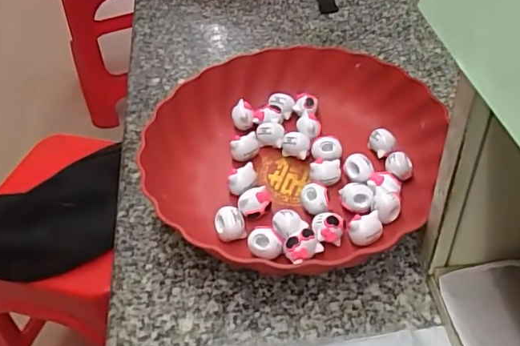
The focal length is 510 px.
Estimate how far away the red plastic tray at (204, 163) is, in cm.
42.5
